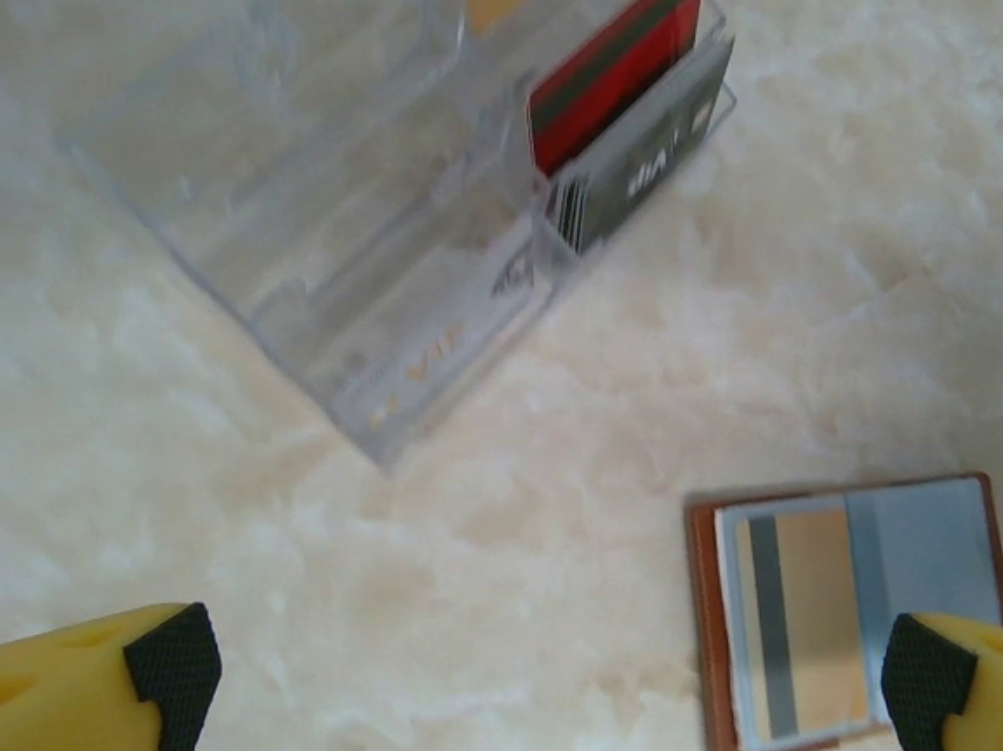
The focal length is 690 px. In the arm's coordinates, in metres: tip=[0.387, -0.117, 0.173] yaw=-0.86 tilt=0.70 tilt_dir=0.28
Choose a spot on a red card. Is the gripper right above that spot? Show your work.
Red card: at (617, 66)
Where the gripper would land: (403, 560)
Error right in the picture ≈ 0.053 m
Error up in the picture ≈ 0.158 m
Picture right, in the arm's axes = (cos(yaw), sin(yaw)) = (cos(-0.86), sin(-0.86)) = (0.652, -0.758)
Picture up, in the arm's axes = (-sin(yaw), cos(yaw)) = (0.758, 0.652)
Move = error right * picture right + error up * picture up = 0.053 * (0.652, -0.758) + 0.158 * (0.758, 0.652) = (0.154, 0.063) m
Target = tip + move = (0.387, -0.117) + (0.154, 0.063) = (0.541, -0.054) m
Distance to move = sqrt(0.154^2 + 0.063^2) = 0.166 m
Lined up (within 0.02 m)? 0.166 >= 0.02, so no
